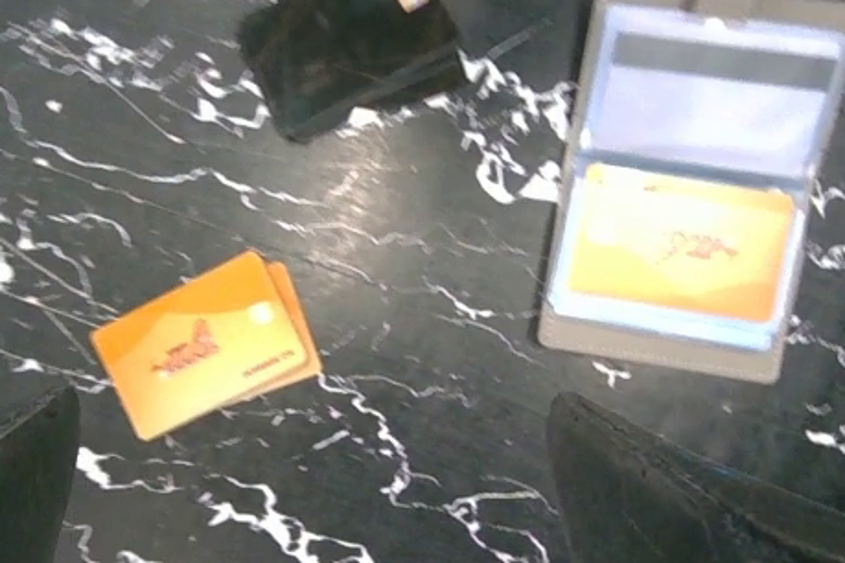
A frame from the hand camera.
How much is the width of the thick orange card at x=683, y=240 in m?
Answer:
0.054
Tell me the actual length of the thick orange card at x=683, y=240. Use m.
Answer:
0.084
